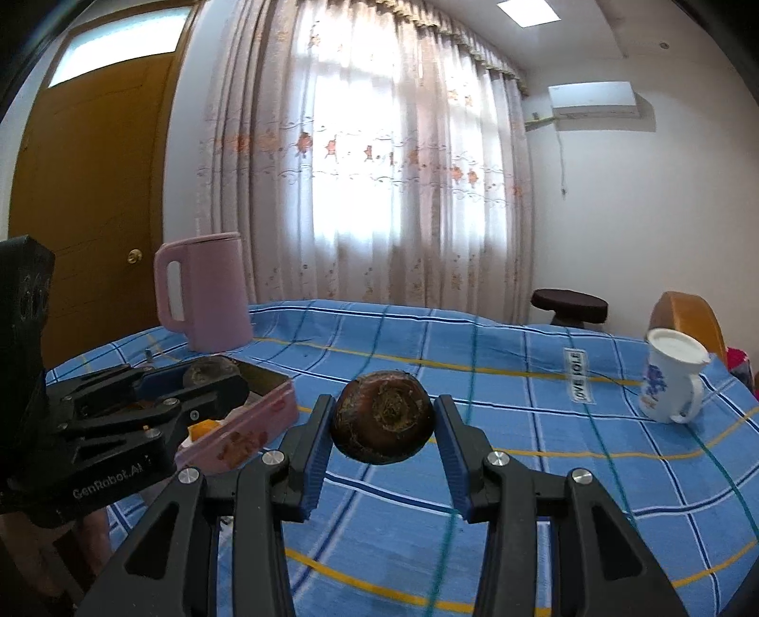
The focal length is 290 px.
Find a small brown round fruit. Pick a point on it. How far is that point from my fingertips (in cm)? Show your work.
Where the fingertips would meet: at (385, 407), depth ≈ 12.9 cm
Small brown round fruit: at (383, 420), depth ≈ 10.5 cm
Ahead = object depth - fingertip depth = 10.5 - 12.9 = -2.4 cm
Right of the fingertips ≈ -0.1 cm
Down from the fingertips ≈ -0.2 cm
Total distance = sqrt(ahead^2 + right^2 + down^2) = sqrt((-2.4)^2 + (-0.1)^2 + (-0.2)^2) = 2.4 cm
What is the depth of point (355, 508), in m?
0.19
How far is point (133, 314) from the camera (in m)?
0.85
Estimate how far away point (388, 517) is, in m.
0.18
